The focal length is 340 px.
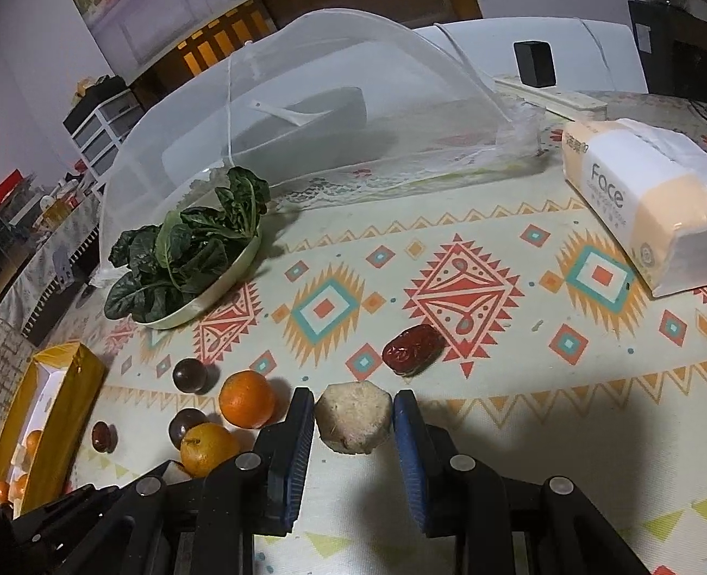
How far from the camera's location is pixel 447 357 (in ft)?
0.545

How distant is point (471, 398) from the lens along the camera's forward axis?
0.477 feet

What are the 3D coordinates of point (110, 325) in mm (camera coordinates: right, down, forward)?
(-320, 44, 352)

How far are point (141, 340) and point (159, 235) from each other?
11.2cm

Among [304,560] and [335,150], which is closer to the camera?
[304,560]

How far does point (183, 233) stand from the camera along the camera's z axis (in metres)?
0.254

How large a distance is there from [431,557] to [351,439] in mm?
66

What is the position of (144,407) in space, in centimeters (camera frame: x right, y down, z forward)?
(-17.1, 9.5, 22.1)

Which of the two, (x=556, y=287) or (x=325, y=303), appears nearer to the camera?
(x=556, y=287)

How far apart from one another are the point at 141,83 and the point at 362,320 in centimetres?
175.6

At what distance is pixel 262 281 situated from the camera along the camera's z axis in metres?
0.275

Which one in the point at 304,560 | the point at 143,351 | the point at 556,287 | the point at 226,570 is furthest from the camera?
the point at 143,351

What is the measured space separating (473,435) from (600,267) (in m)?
0.131

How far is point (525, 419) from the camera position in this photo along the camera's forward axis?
12.7cm

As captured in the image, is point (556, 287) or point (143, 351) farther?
point (143, 351)

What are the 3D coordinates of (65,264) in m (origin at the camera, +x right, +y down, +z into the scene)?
(-0.529, -0.055, 0.445)

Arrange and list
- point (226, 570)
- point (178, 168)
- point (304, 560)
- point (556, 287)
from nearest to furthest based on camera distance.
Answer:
1. point (226, 570)
2. point (304, 560)
3. point (556, 287)
4. point (178, 168)

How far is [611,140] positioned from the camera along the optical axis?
15.5cm

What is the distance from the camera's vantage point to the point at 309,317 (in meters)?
0.224

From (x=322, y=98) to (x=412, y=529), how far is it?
0.379 m

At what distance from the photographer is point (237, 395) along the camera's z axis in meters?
0.161

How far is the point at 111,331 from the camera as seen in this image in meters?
0.339

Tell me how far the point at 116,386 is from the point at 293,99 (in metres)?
0.360
